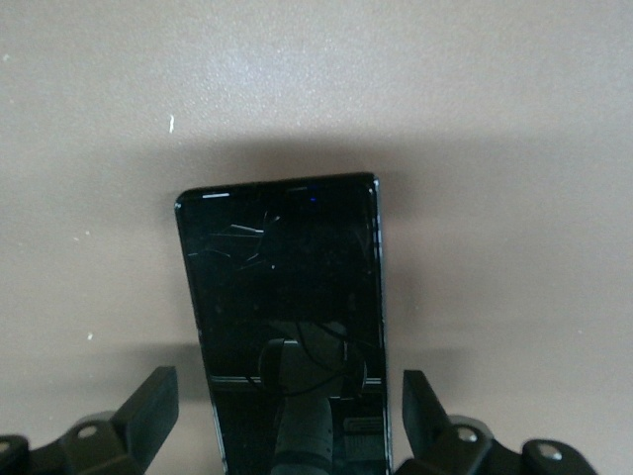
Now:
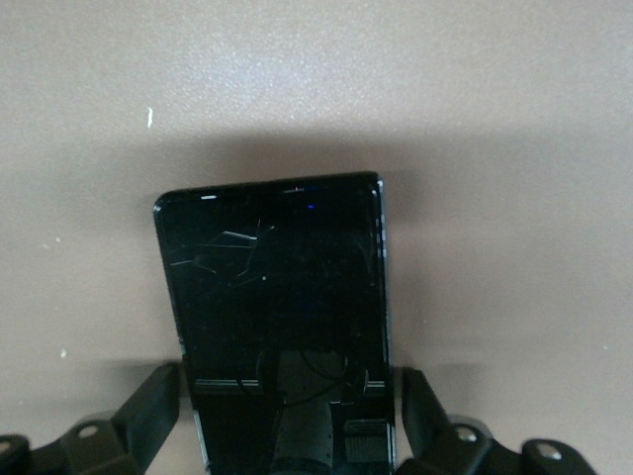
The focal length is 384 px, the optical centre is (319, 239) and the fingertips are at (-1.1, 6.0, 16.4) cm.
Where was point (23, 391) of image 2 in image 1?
[52, 370]
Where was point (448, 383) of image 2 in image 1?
[438, 365]
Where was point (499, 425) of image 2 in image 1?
[485, 403]
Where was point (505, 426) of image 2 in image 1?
[490, 404]
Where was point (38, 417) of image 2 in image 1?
[65, 395]
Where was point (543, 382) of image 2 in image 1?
[524, 364]
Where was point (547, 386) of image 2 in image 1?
[528, 367]
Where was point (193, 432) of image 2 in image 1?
[210, 414]
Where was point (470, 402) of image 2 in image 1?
[458, 383]
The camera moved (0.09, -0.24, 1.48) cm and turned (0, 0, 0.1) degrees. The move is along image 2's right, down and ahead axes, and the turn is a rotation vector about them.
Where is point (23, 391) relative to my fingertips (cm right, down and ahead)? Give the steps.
Match in image 1: (52, 370)
Lens distortion: small
Without the rotation = (52, 370) rotated by (0, 0, -0.1) degrees = (52, 370)
Disparity in x = 52 - 23 = 29 px
Pixels from centre = 52 - 319 = -267 px
Depth = (focal length × move right - pixels from centre × move ahead) / disparity = (384 × 0.09 - (-267) × 1.48) / 29 = (34.56 - (-395.16)) / 29 = 429.72 / 29 = 14.8 cm
Right of the camera = (x - centre x) × depth / focal length = (23 - 319) × 14.8 / 384 = -11.4 cm
Down from the camera = (y - centre y) × depth / focal length = (391 - 239) × 14.8 / 384 = 5.9 cm
Offset = (right, down, depth) - fingertips = (-11.4, 5.9, 14.8) - (-1.1, 6.0, 16.4) = (-10.3, -0.1, -1.6) cm
If I closed now, would that point be between the fingertips? no
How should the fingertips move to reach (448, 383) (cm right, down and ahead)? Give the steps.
Match in image 1: (438, 365)
Lens distortion: small
Without the rotation = (438, 365) rotated by (0, 0, -0.1) degrees = (438, 365)
Disparity in y = 365 - 383 = -18 px
Pixels from centre = 365 - 239 = 126 px
Depth = (focal length × move down - pixels from centre × move ahead) / disparity = (384 × (-0.24) - 126 × 1.48) / (-18) = (-92.16 - 186.48) / (-18) = -278.64 / (-18) = 15.5 cm
Right of the camera = (x - centre x) × depth / focal length = (448 - 319) × 15.5 / 384 = 5.2 cm
Down from the camera = (y - centre y) × depth / focal length = (383 - 239) × 15.5 / 384 = 5.8 cm
Offset = (right, down, depth) - fingertips = (5.2, 5.8, 15.5) - (-1.1, 6.0, 16.4) = (6.3, -0.2, -0.9) cm
If I closed now, would that point be between the fingertips? no
